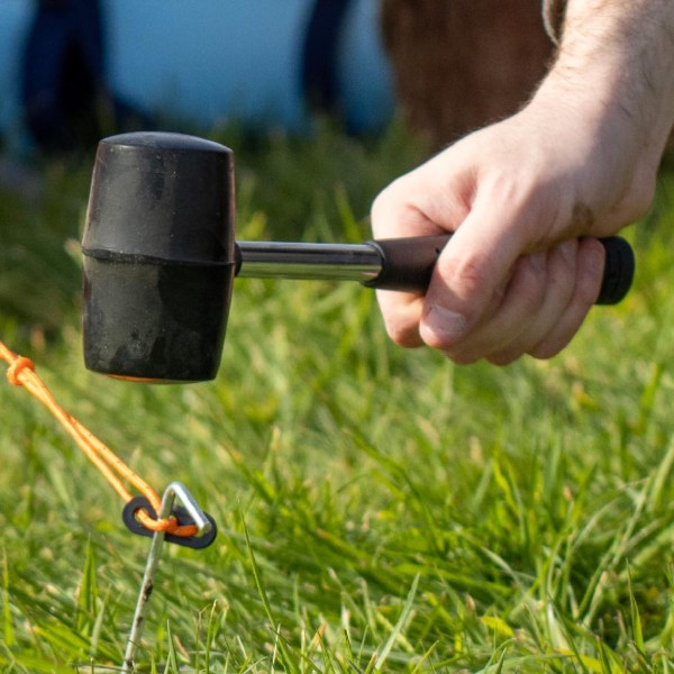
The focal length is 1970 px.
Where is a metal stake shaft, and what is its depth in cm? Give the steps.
Position in the image: (155, 561)
Endpoints: (121, 671), (184, 486)
Apparent size = √((184 - 121)² + (671 - 486)²) = 195 px
Physical size ≈ 7.5 cm
Depth = focal length · physical size / apparent size = 1970 · 7.5 / 195 = 75.8 cm
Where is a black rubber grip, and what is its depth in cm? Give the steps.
Position in the image: (426, 251)
Endpoints: (383, 262), (632, 271)
Apparent size = √((632 - 383)² + (271 - 262)²) = 249 px
Physical size ≈ 11.3 cm
Depth = focal length · physical size / apparent size = 1970 · 11.3 / 249 = 89.4 cm
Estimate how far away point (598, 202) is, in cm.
89.5
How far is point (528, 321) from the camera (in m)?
0.921
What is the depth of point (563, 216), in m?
0.884
